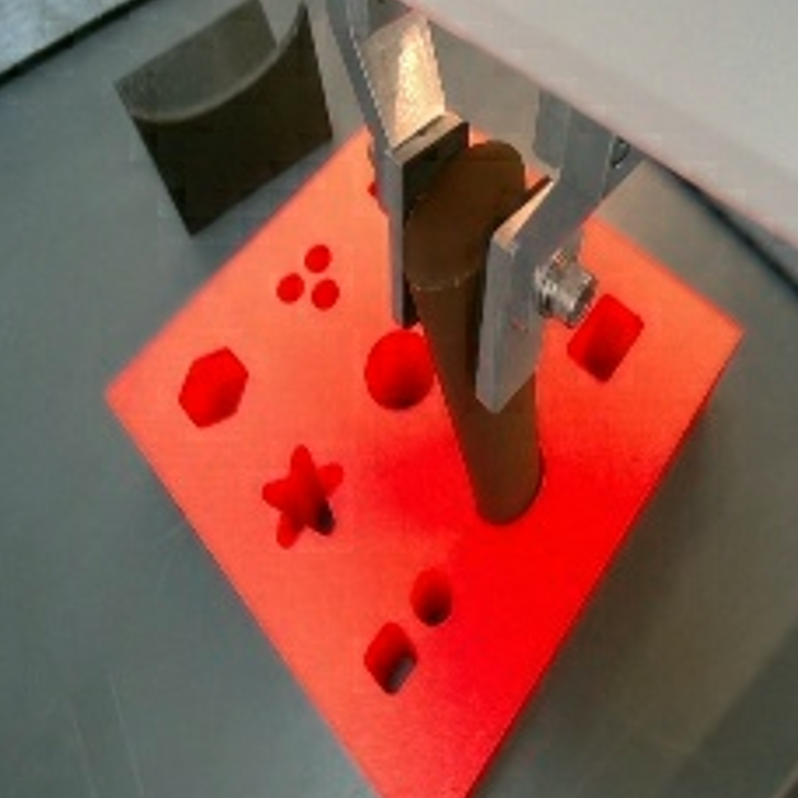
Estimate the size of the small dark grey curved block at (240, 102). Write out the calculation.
True span ≈ 11.6 cm
Edges: (156, 156), (316, 56)
Span in the image = √((316 − 156)² + (156 − 56)²) = 189 px
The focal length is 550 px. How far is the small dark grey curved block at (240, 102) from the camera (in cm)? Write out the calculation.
Distance from the camera = focal length × true span / span in the image = 550 × 11.6 / 189 = 33.8 cm
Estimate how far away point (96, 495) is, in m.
0.319
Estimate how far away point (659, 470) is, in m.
0.242
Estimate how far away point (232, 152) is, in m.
0.369
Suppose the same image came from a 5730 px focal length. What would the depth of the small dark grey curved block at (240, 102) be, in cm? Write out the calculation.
Distance from the camera = focal length × true span / span in the image = 5730 × 11.6 / 189 = 351.7 cm
